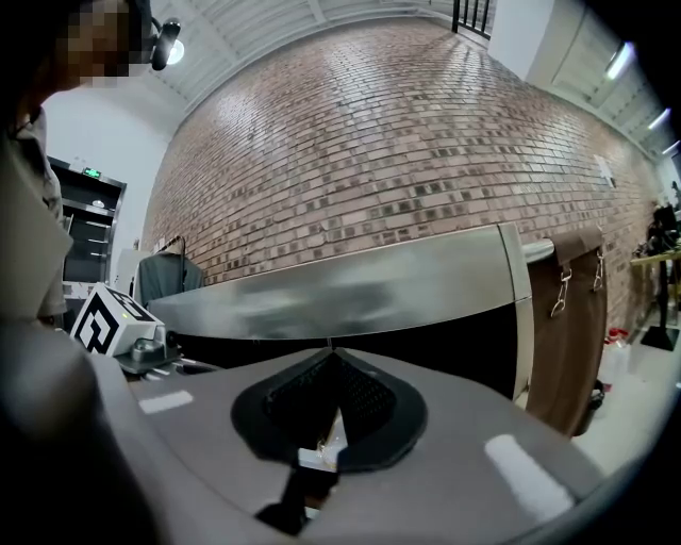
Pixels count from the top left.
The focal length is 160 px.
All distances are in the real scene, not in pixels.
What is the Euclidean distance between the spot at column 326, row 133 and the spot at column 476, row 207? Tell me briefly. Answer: approx 35.0 inches
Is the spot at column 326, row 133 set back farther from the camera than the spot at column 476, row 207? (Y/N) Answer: Y
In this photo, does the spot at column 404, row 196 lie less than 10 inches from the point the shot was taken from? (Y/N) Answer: N
